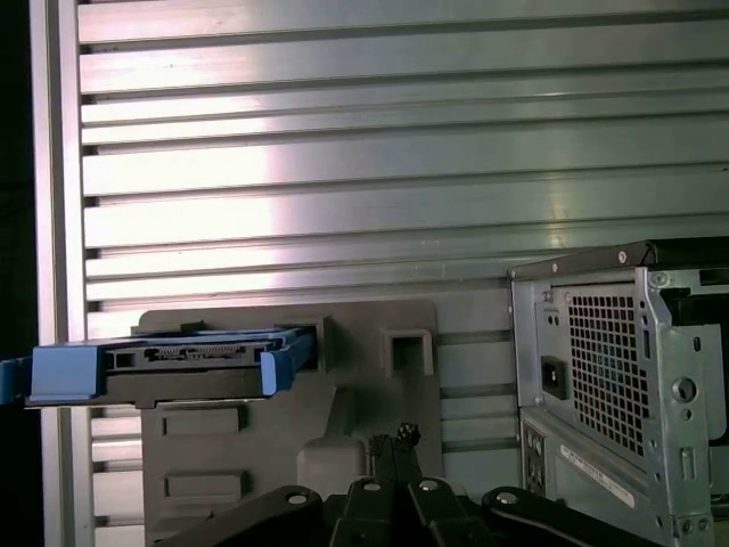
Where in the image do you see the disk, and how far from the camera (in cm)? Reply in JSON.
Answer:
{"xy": [193, 358], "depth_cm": 18.5}

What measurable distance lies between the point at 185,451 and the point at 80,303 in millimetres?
136

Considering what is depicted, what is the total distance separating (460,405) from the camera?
1.094 ft

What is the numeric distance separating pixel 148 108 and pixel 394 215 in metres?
0.206

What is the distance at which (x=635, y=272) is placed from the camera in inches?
7.02

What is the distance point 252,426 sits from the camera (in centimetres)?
32.6

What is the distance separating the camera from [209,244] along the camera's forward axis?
0.339 metres

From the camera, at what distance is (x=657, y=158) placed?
341 mm

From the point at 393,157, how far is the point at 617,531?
0.949ft

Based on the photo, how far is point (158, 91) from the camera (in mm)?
344

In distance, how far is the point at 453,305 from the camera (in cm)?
33.7

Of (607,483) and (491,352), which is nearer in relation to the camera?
(607,483)

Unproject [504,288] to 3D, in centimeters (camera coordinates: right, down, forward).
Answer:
(10.4, 0.8, 33.7)

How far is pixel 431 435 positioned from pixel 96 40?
39.5cm

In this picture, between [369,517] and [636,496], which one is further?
[636,496]

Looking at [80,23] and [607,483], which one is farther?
[80,23]

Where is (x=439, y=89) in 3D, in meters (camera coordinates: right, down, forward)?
(0.057, -0.144, 0.343)

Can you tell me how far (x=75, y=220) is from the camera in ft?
1.112
